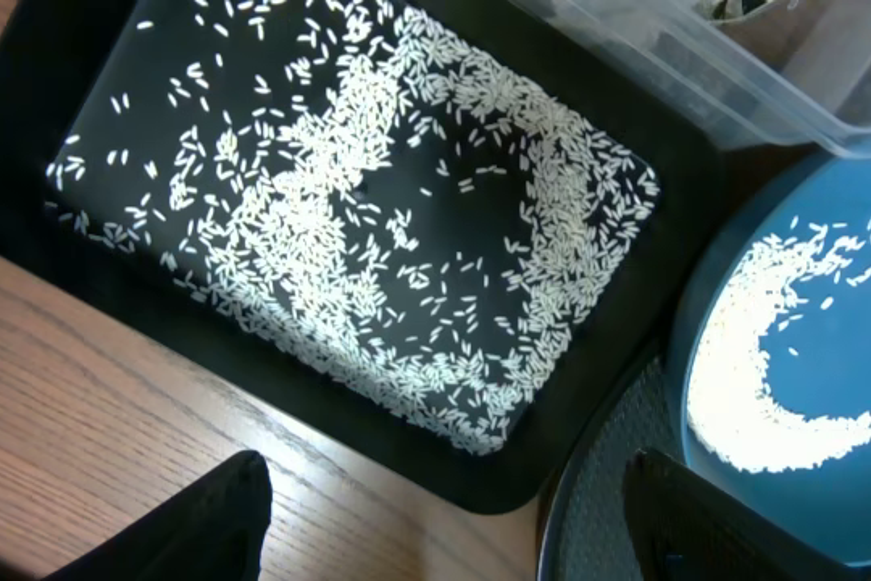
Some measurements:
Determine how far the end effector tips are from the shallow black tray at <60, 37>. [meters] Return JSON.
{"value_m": 0.239}
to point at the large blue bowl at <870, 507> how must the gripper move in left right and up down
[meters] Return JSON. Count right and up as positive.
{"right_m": 0.218, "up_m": -0.147}
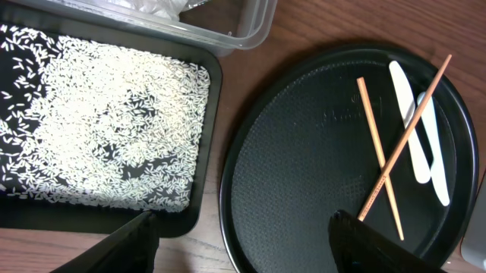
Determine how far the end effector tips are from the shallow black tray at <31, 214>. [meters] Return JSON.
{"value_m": 0.256}
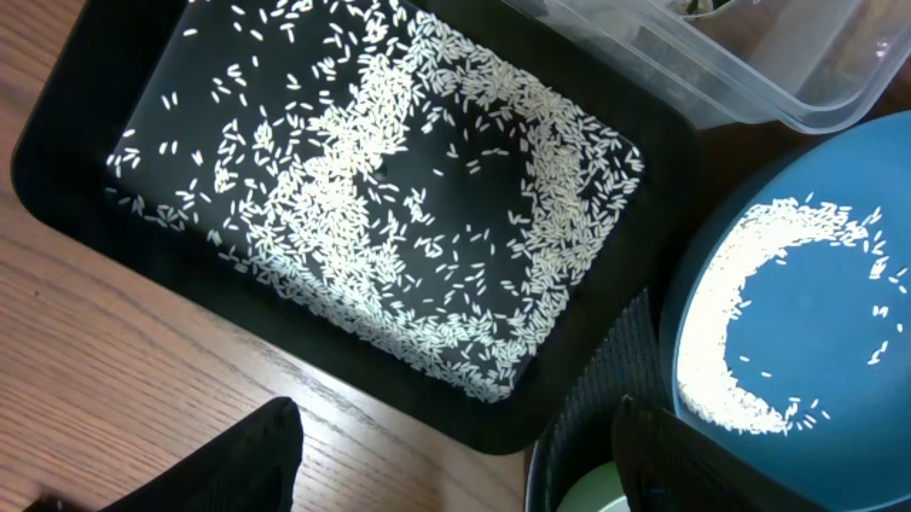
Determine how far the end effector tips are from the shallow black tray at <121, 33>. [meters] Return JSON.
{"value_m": 0.239}
